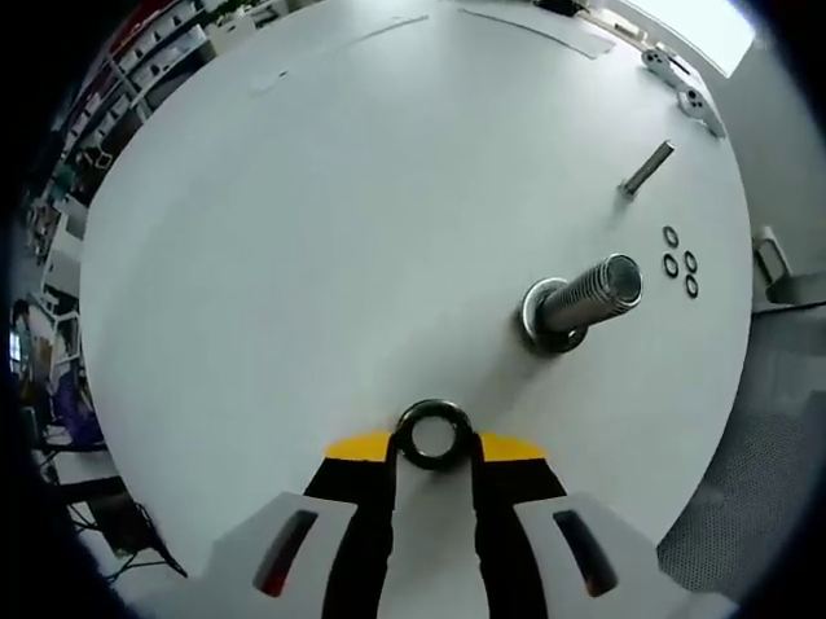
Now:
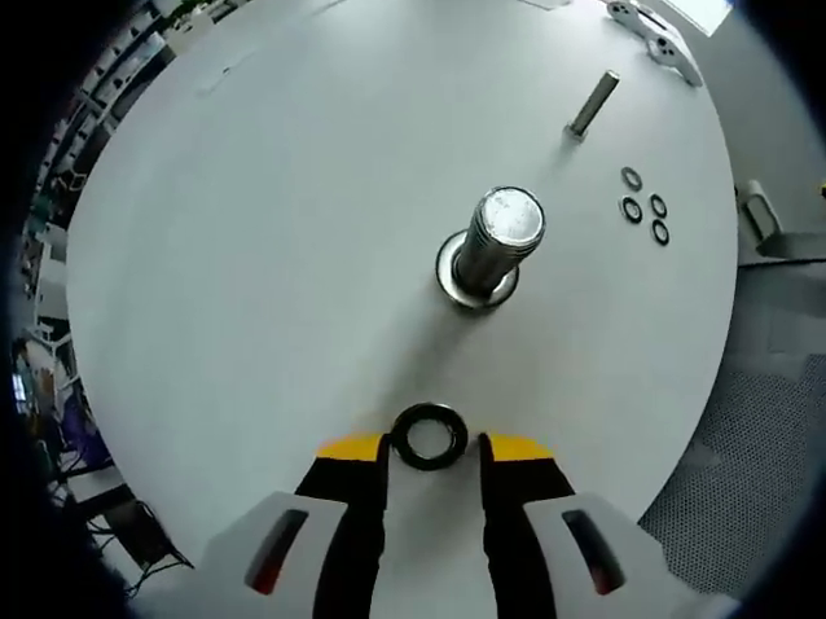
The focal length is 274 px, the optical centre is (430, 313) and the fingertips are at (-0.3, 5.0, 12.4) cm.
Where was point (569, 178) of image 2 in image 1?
[620, 234]
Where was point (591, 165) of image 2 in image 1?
[638, 223]
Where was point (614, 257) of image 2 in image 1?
[654, 308]
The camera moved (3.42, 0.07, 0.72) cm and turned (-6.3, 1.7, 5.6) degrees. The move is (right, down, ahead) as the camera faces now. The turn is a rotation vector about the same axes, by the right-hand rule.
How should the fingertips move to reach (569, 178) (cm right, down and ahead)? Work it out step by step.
In image 1: (620, 234)
Lens distortion: too large to triangulate
Estimated depth ≈ 13.5 cm
Right of the camera ≈ 8.4 cm
Down from the camera ≈ -8.1 cm
From the fingertips = (right, down, depth) − fingertips = (8.4, -8.1, 13.5) − (-0.3, 5.0, 12.4) = (8.7, -13.1, 1.1) cm
Is that point where the fingertips would close? no
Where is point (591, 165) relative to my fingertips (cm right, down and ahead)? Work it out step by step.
In image 1: (638, 223)
Lens distortion: too large to triangulate
Estimated depth ≈ 13.6 cm
Right of the camera ≈ 10.4 cm
Down from the camera ≈ -9.6 cm
From the fingertips = (right, down, depth) − fingertips = (10.4, -9.6, 13.6) − (-0.3, 5.0, 12.4) = (10.7, -14.6, 1.2) cm
Is that point where the fingertips would close? no
